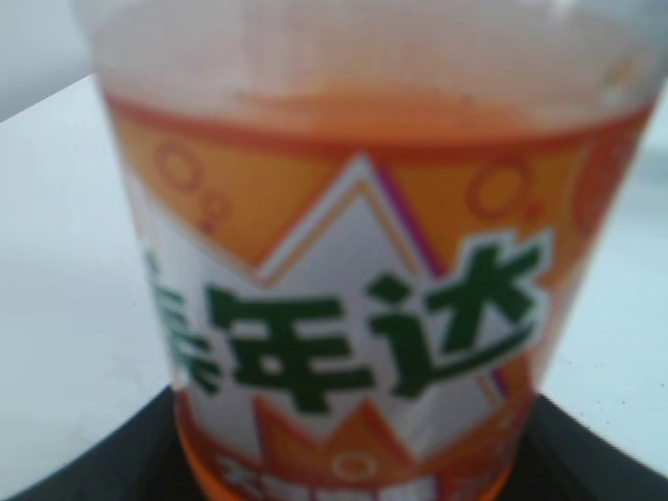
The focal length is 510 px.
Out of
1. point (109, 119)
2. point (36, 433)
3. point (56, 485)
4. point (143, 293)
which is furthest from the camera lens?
point (109, 119)

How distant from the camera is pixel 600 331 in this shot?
23.5 cm

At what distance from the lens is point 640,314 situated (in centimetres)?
24.4

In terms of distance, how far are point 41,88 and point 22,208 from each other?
199 millimetres

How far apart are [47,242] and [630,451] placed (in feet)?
0.930

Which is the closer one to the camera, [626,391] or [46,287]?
[626,391]

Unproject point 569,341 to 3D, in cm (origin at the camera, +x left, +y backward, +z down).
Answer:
(-10.4, -22.9, 4.8)

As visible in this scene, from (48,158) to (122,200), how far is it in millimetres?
80

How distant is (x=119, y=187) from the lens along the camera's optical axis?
31.9 cm

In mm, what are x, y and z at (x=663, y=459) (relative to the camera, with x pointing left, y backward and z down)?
(-118, -185, 81)

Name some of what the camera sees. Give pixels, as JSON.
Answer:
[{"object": "label", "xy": [355, 334]}]

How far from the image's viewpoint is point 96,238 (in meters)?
0.278

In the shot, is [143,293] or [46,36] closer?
[143,293]

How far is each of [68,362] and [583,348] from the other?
219 millimetres

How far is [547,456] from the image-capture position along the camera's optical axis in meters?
0.077

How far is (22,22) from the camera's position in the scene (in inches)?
16.55

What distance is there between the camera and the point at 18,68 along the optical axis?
0.425 meters

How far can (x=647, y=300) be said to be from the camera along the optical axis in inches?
9.93
